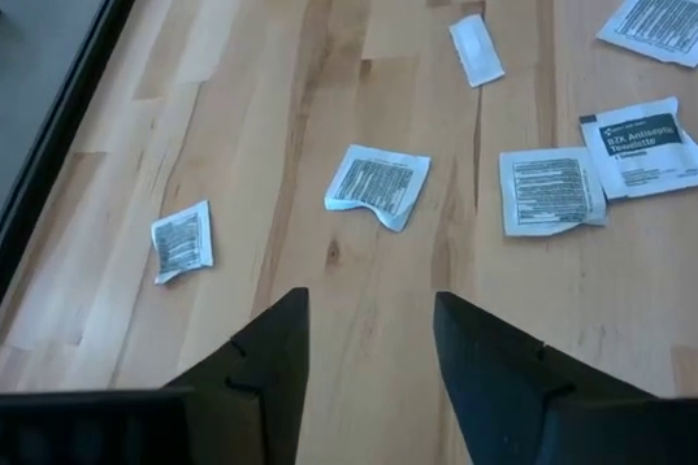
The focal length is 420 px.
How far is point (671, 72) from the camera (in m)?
0.238
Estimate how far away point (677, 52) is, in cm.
24.1
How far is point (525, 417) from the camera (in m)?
0.065
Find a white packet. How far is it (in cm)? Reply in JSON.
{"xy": [381, 177], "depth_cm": 26.9}
